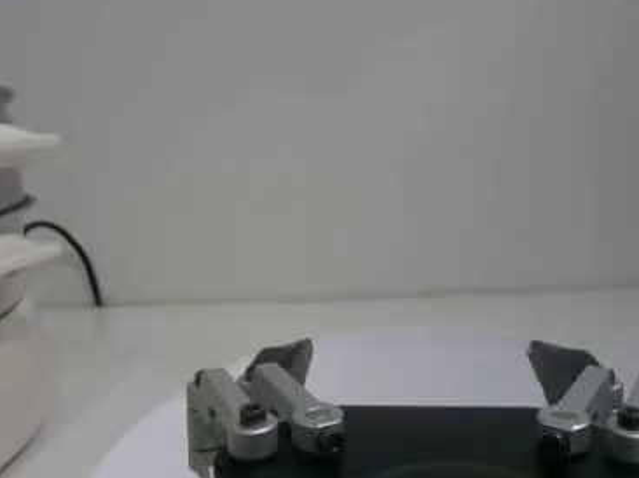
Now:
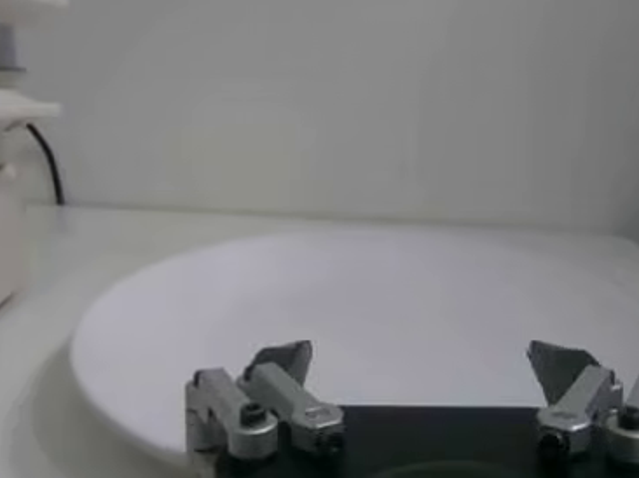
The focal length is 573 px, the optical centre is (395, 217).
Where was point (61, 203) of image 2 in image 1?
[100, 304]
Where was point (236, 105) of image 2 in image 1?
[262, 190]
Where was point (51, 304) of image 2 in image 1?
[73, 444]
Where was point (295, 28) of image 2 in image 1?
[314, 107]
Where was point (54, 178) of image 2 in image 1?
[91, 278]
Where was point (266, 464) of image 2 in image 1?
on the gripper
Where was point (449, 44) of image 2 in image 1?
[475, 105]
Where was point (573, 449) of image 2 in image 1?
on the gripper
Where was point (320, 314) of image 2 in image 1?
hidden
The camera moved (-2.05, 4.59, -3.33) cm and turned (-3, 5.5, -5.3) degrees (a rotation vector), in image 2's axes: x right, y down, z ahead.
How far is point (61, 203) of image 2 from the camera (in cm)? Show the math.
In image 1: (100, 304)
Lens distortion: small
With the camera's turn undone = (100, 304) rotated by (3, -5.5, 5.3) degrees = (23, 246)
Shift in y = 246 - 203 = 43 px
Pixels from centre = 246 - 217 = 29 px
Depth = (focal length * move down - pixels from centre * move ahead) / shift = (573 * 4.59 - 29 * (-3.33)) / 43 = (2630.07 - (-96.57)) / 43 = 2726.64 / 43 = 63.4 cm
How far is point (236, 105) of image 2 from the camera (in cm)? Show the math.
In image 1: (262, 190)
Lens distortion: small
With the camera's turn undone = (262, 190) rotated by (3, -5.5, 5.3) degrees = (206, 144)
Shift in y = 144 - 105 = 39 px
Pixels from centre = 144 - 217 = -73 px
Depth = (focal length * move down - pixels from centre * move ahead) / shift = (573 * 4.59 - (-73) * (-3.33)) / 39 = (2630.07 - 243.09) / 39 = 2386.98 / 39 = 61.2 cm
